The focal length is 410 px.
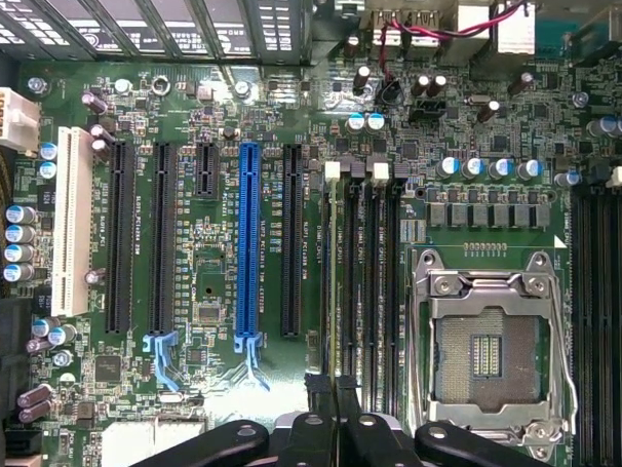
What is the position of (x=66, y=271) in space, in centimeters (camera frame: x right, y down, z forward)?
(-11.1, 1.7, 18.2)

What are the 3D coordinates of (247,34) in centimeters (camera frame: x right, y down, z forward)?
(-2.8, -8.7, 17.6)

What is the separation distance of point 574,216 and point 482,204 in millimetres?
48

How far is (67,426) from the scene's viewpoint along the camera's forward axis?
191 mm

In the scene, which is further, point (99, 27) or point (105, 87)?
point (105, 87)

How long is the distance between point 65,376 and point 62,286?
0.152ft

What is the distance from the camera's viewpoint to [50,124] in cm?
19.8

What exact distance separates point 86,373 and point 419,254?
17.1 centimetres

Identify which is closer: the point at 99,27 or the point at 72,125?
the point at 99,27

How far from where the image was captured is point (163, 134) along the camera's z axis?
20.0 centimetres

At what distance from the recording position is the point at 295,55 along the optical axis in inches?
7.67

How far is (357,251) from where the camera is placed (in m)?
0.197

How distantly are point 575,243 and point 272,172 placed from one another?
0.156 metres

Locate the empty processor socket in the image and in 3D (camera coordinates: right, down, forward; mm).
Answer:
(492,350), at (88, 57, 195)

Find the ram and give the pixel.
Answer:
(334, 296)

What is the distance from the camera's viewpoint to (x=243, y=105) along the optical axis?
0.201 meters

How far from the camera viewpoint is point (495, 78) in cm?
20.2

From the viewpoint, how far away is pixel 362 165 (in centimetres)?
18.3
